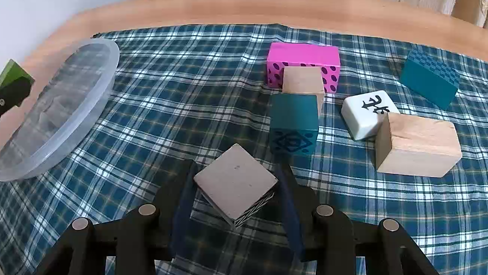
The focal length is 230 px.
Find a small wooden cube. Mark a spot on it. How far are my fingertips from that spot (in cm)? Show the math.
Where the fingertips would meet: pixel (236, 169), depth ≈ 12.9 cm
Small wooden cube: pixel (303, 80), depth ≈ 15.5 cm
Ahead = object depth − fingertip depth = 15.5 − 12.9 = 2.6 cm
Right of the fingertips ≈ 4.7 cm
Down from the fingertips ≈ -5.4 cm
Straight-line distance = √(ahead² + right² + down²) = √(2.6² + 4.7² + (-5.4)²) = 7.6 cm
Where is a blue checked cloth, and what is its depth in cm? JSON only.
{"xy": [178, 84], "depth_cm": 21.6}
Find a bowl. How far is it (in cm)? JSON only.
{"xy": [58, 114], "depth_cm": 21.9}
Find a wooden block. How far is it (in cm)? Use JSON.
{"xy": [417, 149], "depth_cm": 10.4}
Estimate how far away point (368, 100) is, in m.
0.147
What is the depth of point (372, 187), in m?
0.121
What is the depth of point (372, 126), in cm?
13.5
